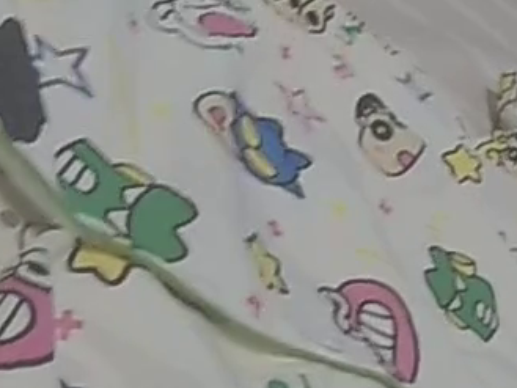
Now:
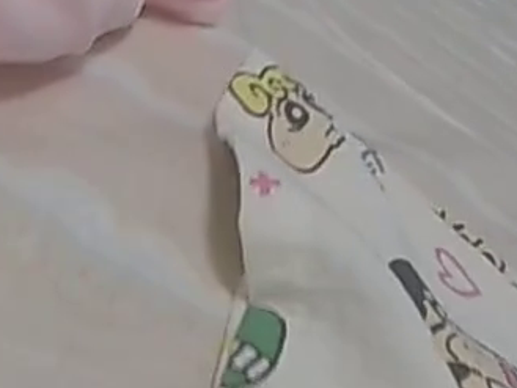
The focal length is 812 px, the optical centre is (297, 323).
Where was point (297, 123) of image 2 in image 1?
out of view
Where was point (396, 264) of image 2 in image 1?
out of view
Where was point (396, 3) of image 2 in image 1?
out of view
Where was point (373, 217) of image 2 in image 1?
out of view
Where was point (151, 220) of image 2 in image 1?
out of view
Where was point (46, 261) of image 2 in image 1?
out of view
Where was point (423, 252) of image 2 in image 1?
out of view
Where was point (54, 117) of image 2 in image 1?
out of view
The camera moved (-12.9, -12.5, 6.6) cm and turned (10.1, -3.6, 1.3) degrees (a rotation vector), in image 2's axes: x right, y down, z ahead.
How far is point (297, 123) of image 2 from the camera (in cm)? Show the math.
In image 1: out of view, so can't triangulate
Estimated depth ≈ 26.3 cm
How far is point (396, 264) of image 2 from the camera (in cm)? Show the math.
In image 1: out of view, so can't triangulate
Estimated depth ≈ 25.5 cm
